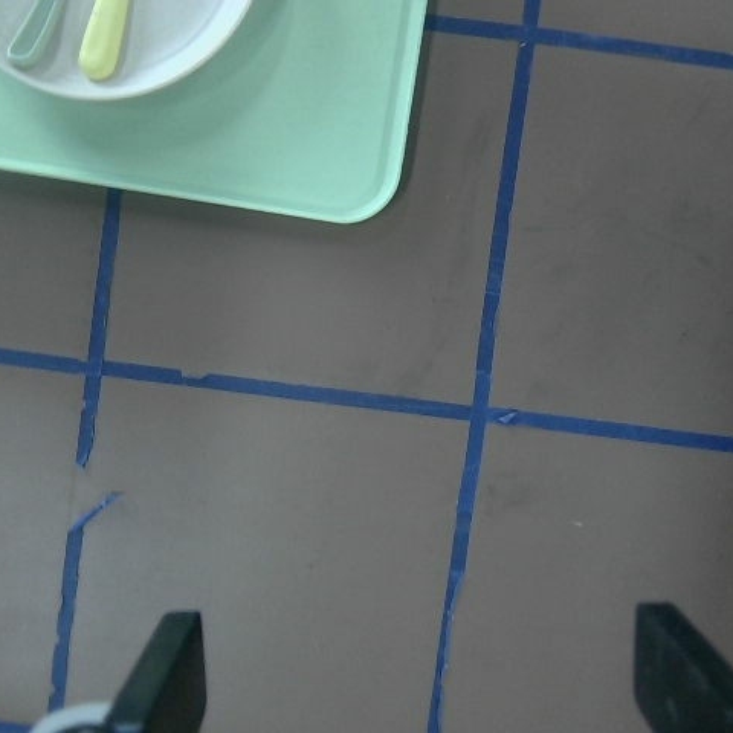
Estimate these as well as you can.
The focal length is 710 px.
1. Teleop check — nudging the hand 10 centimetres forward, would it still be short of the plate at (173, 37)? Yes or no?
Yes.
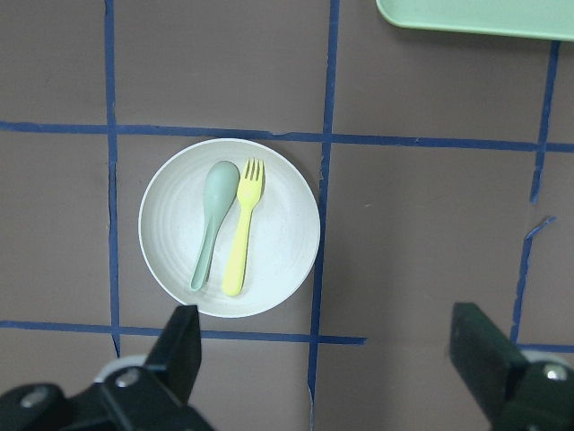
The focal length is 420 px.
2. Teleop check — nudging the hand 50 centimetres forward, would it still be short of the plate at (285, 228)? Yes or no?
No.
